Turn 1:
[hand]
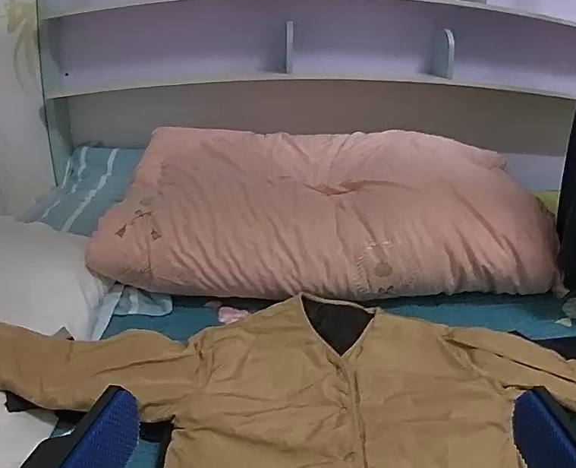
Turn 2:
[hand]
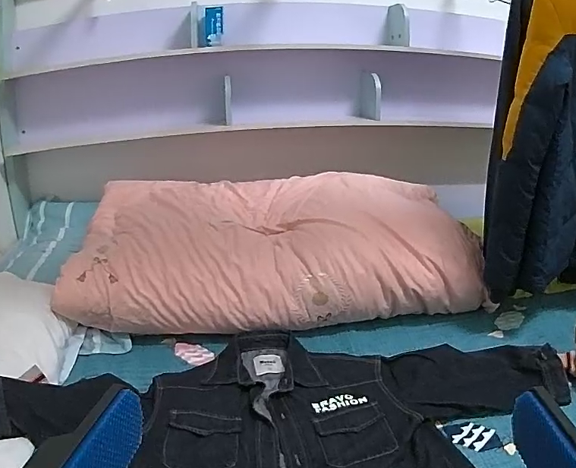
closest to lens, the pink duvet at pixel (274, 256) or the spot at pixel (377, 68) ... The pink duvet at pixel (274, 256)
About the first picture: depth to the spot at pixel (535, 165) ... 144 centimetres
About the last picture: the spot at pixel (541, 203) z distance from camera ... 84 centimetres
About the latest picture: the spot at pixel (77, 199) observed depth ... 151 centimetres
